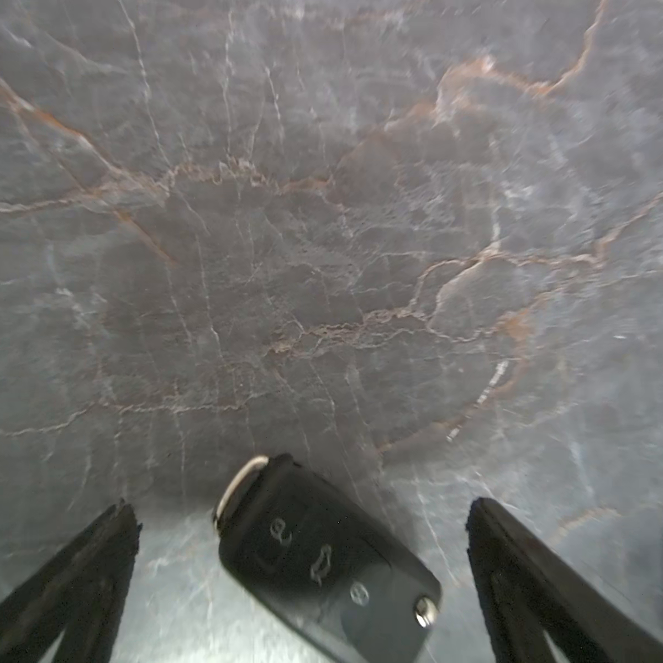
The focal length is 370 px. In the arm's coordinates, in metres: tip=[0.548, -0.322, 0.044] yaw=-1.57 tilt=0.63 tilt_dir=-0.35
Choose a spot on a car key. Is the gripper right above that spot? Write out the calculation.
Car key: pixel (324, 567)
Where the gripper would land: (301, 524)
Offset right in the picture ≈ 0.007 m
Offset up in the picture ≈ -0.011 m
Picture right, in the arm's axes = (cos(yaw), sin(yaw)) = (cos(-1.57), sin(-1.57)) = (0.001, -1.000)
Picture up, in the arm's axes = (-sin(yaw), cos(yaw)) = (1.000, 0.001)
Move = offset right × picture right + offset up × picture up = 0.007 × (0.001, -1.000) + (-0.011) × (1.000, 0.001) = (-0.011, -0.007) m
Goal = tip + move = (0.548, -0.322) + (-0.011, -0.007) = (0.537, -0.329) m
Length of the move = √((-0.011)² + (-0.007)²) = 0.013 m
Lined up (within 0.02 m)? 0.013 < 0.02, so yes
